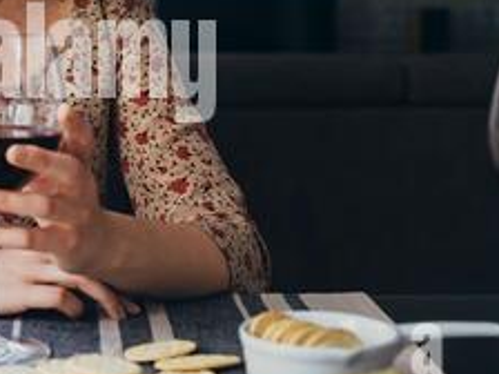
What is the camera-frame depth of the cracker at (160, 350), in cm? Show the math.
Opposite edges: (124, 357), (196, 342)
Physical size across the view ≈ 4.6 cm
Apparent size = √((196 − 124)² + (357 − 342)²) = 74 px
Focal length ≈ 1290 px
Distance from the camera = focal length × physical size ÷ apparent size = 1290 × 4.6 ÷ 74 = 80.2 cm
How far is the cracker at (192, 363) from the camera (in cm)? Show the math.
Opposite edges: (155, 362), (241, 362)
Physical size across the view ≈ 5.3 cm
Apparent size = 241 − 155 = 86 px
Distance from the camera = focal length × physical size ÷ apparent size = 1290 × 5.3 ÷ 86 = 79.5 cm
